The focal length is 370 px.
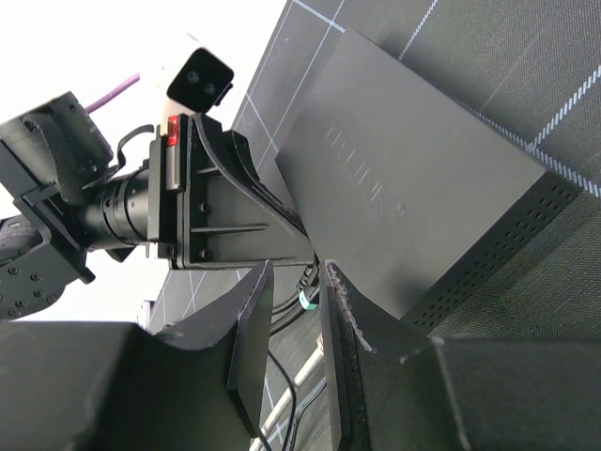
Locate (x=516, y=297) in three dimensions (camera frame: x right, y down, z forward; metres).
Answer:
(0.077, 0.026, 0.130)

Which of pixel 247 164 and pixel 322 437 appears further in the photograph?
pixel 247 164

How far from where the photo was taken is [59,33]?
1.250 feet

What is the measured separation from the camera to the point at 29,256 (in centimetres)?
24.6

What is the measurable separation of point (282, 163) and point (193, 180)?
0.196 feet

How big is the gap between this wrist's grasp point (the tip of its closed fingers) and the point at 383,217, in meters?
0.044

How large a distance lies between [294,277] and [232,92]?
11.51 inches

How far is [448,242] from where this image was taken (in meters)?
0.128

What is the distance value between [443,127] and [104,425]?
5.54 inches

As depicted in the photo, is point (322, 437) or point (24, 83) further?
point (24, 83)

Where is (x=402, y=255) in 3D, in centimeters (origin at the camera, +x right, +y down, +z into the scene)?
(4.0, 1.2, 14.5)

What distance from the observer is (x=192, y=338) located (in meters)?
0.069

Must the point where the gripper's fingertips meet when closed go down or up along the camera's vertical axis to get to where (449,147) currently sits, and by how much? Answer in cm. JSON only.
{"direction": "up", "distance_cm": 4.7}

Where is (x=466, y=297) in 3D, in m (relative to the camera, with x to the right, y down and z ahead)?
(0.065, 0.029, 0.145)

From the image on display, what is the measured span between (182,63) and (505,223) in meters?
0.217

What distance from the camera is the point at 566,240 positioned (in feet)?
0.396

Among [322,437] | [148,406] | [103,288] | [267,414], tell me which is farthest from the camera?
[103,288]

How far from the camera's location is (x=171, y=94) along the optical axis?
0.248 m

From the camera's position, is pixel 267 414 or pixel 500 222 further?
pixel 267 414

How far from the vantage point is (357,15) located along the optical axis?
0.838 ft

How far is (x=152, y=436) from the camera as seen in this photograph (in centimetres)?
4.1

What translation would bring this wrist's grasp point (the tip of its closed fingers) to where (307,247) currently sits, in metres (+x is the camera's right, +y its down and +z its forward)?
(0.006, -0.005, 0.061)

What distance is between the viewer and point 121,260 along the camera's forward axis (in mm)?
302

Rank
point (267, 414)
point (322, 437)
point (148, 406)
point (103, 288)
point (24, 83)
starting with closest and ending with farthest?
point (148, 406)
point (322, 437)
point (267, 414)
point (24, 83)
point (103, 288)

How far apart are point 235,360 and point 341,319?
30 mm

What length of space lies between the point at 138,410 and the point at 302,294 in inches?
7.31

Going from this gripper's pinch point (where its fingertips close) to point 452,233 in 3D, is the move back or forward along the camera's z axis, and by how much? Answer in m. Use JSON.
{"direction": "back", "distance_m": 0.022}
